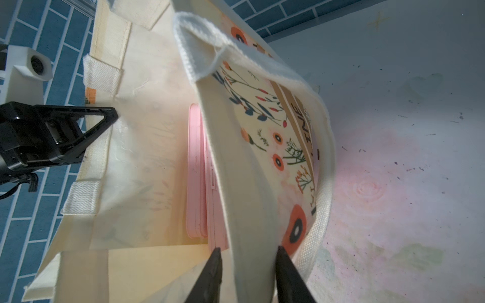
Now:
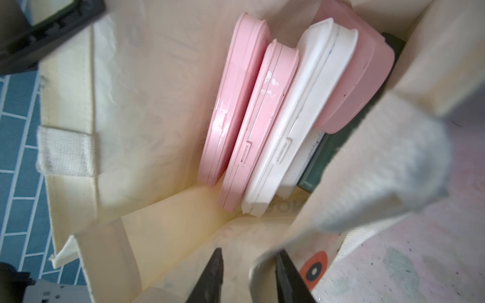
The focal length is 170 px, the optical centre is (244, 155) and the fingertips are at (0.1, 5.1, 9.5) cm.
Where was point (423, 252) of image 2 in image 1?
[335, 243]
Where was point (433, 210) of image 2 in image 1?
[338, 211]
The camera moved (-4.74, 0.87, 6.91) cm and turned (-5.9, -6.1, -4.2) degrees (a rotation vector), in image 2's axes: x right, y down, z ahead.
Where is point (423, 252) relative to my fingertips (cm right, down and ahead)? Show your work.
Same point in image 1: (335, 243)
Lens distortion: small
Corrected for the turn = (335, 243) rotated by (5.9, 6.1, 4.2) degrees = (348, 234)
Shift in x = 348 - 423 = -75 px
Pixels from centre = 348 - 244 = 104 px
Depth = (focal length × move right - pixels from centre × move ahead) / shift = (170 × (-4.74) - 104 × 6.91) / (-75) = (-805.8 - 718.64) / (-75) = -1524.44 / (-75) = 20.3 cm
Right of the camera ≈ 21.5 cm
Down from the camera ≈ 10.8 cm
Offset = (right, down, depth) - fingertips = (21.5, 10.8, 20.3) - (0.1, 5.1, 9.5) = (21.4, 5.7, 10.8) cm
Between the fingers? no
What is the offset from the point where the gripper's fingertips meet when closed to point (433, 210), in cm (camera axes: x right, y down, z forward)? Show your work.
Same point in image 1: (338, 211)
Lens distortion: small
Corrected for the turn = (338, 211) rotated by (5.9, 6.1, 4.2) degrees = (356, 203)
Shift in x = 356 - 433 = -77 px
Pixels from centre = 356 - 244 = 112 px
Depth = (focal length × move right - pixels from centre × move ahead) / shift = (170 × (-4.74) - 112 × 6.91) / (-77) = (-805.8 - 773.92) / (-77) = -1579.72 / (-77) = 20.5 cm
Right of the camera ≈ 22.9 cm
Down from the camera ≈ 6.2 cm
Offset = (right, down, depth) - fingertips = (22.9, 6.2, 20.5) - (0.1, 5.1, 9.5) = (22.8, 1.1, 11.0) cm
Between the fingers? no
